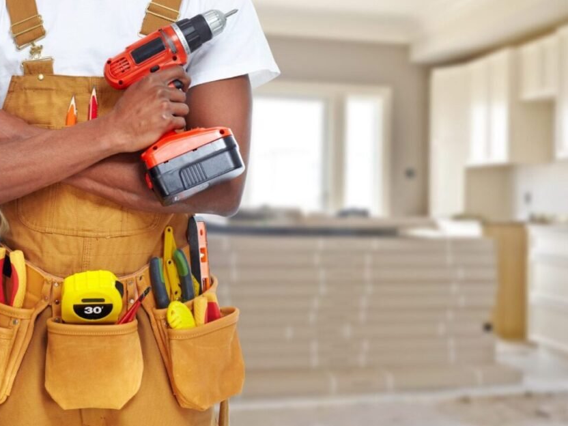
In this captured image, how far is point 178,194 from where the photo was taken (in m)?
0.86

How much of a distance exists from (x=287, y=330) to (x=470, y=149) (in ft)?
12.5

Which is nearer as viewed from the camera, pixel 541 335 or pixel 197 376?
pixel 197 376

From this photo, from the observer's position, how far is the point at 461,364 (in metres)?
3.91

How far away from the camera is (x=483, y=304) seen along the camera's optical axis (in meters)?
3.87

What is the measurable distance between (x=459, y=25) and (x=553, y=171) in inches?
62.7

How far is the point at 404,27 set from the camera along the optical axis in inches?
285

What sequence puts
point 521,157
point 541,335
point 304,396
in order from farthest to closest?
point 521,157 > point 541,335 > point 304,396

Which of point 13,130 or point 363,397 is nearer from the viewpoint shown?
point 13,130

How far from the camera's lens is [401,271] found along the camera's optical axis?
12.3 ft

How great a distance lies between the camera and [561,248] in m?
5.00

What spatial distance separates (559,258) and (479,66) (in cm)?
231

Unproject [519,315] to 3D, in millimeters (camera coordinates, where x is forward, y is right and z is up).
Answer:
(5714, 1898, -821)

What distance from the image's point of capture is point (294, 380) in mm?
3625

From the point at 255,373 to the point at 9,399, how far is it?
9.31ft

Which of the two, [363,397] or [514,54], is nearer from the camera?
[363,397]

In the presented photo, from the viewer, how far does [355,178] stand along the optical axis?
757 cm

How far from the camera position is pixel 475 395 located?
372 cm

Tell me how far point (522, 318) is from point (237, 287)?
3.05 metres

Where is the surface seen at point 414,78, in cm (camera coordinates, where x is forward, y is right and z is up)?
(761, 140, 144)

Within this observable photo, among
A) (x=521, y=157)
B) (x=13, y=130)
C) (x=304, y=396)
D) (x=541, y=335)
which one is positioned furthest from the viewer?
(x=521, y=157)

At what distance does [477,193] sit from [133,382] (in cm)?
642

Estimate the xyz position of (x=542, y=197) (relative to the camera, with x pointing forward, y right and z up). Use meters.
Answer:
(6.27, 2.28, 0.14)
